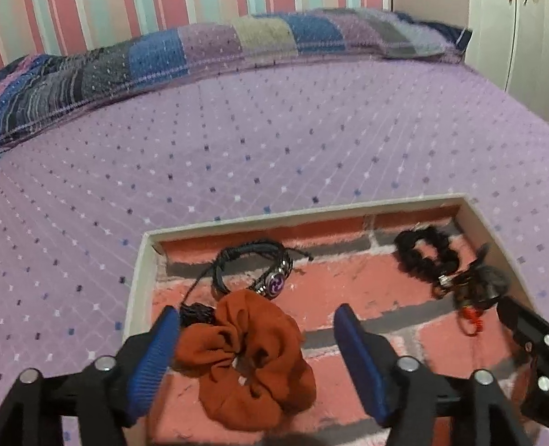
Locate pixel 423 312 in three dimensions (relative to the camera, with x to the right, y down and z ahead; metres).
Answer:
(0.127, 0.074, 0.207)

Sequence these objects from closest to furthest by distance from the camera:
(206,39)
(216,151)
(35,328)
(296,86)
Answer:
1. (35,328)
2. (216,151)
3. (296,86)
4. (206,39)

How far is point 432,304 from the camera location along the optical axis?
8.30 inches

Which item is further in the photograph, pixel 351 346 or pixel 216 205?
pixel 216 205

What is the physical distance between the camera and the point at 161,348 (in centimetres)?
8.9

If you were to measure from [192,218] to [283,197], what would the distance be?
0.336ft

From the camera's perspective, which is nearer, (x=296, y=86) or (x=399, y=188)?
(x=399, y=188)

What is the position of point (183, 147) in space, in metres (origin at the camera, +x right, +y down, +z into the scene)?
(-0.140, -0.118, 0.412)

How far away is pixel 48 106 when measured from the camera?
0.607 m

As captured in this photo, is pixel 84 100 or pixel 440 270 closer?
pixel 440 270

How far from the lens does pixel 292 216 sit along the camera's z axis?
0.248m

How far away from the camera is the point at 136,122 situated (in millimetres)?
523

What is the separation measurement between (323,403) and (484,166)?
16.56 inches

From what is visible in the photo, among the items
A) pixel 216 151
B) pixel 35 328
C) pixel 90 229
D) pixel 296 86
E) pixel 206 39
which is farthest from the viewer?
pixel 206 39

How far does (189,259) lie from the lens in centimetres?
25.4

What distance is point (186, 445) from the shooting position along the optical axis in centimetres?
14.0

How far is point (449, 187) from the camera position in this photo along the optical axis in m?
0.322

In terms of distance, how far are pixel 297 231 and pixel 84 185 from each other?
348 mm

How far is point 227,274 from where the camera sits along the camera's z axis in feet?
0.795

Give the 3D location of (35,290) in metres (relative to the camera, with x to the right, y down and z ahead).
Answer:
(-0.275, 0.076, 0.234)

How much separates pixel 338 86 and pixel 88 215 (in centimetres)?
57.4

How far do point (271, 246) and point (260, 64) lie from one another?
2.215 feet

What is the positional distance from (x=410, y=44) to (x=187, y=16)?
1.014 meters
